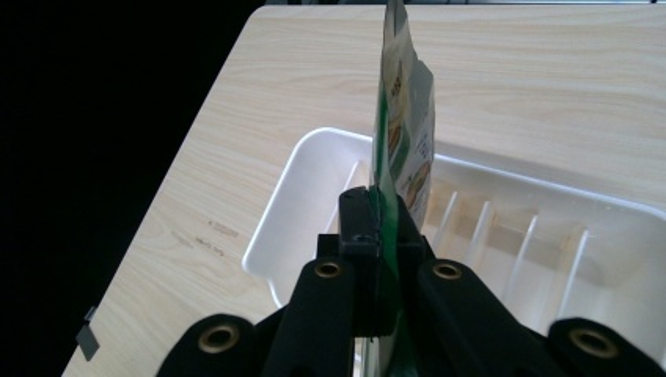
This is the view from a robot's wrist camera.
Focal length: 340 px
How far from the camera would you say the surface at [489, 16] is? 328mm
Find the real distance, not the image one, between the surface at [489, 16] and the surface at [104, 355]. 571mm
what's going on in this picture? a black gripper is holding a thin printed packet upright over a white plastic tray with ridges, on a light wood-look table.
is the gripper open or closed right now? it's closed, pinching something thin between its fingers.
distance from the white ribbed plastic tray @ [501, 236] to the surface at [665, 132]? 131mm
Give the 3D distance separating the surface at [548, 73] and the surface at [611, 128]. 67mm
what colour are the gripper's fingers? they're black.
